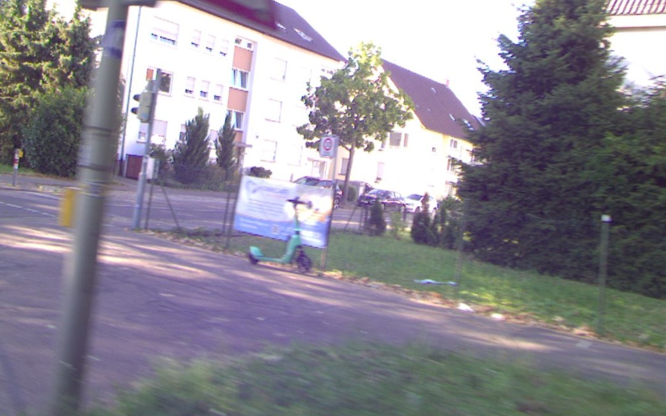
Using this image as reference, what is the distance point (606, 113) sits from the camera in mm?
16226

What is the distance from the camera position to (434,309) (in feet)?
31.5

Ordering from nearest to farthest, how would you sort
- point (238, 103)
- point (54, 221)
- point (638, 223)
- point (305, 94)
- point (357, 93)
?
point (54, 221), point (638, 223), point (357, 93), point (238, 103), point (305, 94)

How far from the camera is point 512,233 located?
56.6 ft

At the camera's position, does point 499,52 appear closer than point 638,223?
No

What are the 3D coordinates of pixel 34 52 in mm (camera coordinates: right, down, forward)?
(-14400, -7241, 30586)

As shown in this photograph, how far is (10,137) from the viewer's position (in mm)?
30344

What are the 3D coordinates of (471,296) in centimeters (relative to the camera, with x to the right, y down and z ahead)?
(231, 143, 1124)

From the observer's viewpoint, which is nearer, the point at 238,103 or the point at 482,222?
the point at 482,222

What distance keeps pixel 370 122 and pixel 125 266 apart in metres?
29.3

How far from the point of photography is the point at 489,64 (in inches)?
715

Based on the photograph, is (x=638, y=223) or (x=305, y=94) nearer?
(x=638, y=223)

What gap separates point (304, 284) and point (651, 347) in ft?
15.7

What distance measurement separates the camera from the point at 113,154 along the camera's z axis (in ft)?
10.7

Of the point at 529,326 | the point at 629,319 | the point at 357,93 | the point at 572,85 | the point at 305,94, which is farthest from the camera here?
the point at 305,94

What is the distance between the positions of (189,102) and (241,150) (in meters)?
5.80

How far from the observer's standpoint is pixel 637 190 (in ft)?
51.3

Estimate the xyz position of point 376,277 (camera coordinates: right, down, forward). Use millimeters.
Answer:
(778, 1207, 12004)

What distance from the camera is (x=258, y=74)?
43.4 metres

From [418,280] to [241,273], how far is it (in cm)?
376

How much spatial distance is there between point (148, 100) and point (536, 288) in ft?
28.3

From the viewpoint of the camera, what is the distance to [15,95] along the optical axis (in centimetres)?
3215

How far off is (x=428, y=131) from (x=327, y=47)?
13.3m
